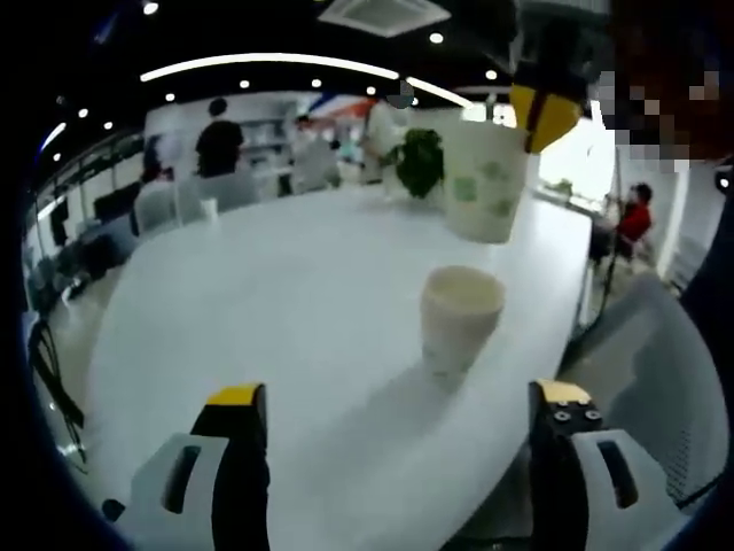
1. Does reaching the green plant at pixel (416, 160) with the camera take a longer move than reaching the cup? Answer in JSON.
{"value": "yes"}
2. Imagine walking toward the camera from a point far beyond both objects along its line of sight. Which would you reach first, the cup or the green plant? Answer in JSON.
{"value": "the green plant"}
